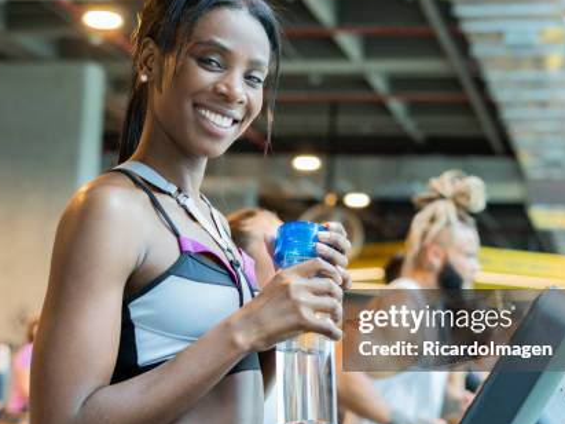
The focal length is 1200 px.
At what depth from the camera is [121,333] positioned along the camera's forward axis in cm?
113

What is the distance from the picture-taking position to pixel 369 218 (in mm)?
19194

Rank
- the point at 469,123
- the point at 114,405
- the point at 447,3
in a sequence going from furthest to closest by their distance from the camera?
the point at 469,123 → the point at 447,3 → the point at 114,405

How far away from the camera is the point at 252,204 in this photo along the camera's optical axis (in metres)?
17.0

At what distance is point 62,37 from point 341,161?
17.3 ft

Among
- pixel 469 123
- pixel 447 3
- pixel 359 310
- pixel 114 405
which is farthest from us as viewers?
pixel 469 123

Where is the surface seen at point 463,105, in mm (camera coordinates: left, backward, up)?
(-2109, -14042, 1238)

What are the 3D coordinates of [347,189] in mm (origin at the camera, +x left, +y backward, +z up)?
(-893, -16664, 313)

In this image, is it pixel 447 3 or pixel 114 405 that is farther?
pixel 447 3

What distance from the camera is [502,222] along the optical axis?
20301 mm

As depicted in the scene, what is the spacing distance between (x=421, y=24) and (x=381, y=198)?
8019 millimetres

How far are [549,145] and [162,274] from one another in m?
10.6

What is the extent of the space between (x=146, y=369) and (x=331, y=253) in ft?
0.68

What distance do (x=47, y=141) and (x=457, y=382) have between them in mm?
8454

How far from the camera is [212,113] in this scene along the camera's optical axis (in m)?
1.23

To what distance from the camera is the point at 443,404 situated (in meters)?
3.23

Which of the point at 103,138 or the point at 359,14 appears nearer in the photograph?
the point at 359,14

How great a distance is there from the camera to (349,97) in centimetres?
1360

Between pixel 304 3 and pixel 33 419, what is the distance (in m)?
9.48

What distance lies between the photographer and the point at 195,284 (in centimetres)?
116

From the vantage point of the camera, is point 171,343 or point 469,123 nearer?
point 171,343

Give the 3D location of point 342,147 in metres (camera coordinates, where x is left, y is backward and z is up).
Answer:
(-0.79, -15.66, 0.83)

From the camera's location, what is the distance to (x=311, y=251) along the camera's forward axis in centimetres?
114
